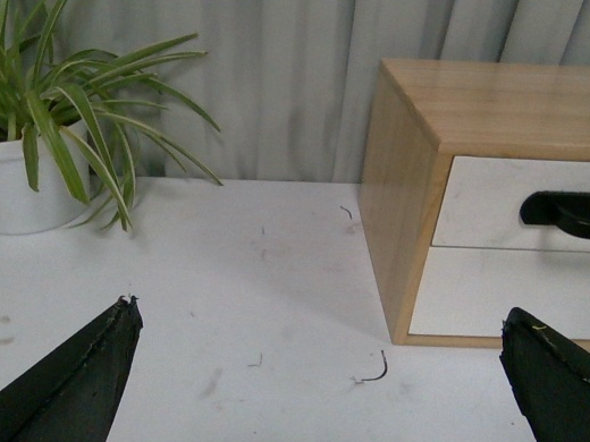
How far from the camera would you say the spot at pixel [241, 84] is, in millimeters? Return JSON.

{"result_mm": 617}

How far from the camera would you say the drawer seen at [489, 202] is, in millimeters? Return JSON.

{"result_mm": 350}

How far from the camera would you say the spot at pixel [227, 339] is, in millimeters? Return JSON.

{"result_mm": 429}

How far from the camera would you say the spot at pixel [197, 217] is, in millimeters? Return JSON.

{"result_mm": 604}

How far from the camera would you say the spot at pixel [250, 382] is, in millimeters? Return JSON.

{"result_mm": 390}

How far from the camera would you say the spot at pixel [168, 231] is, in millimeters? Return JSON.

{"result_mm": 572}

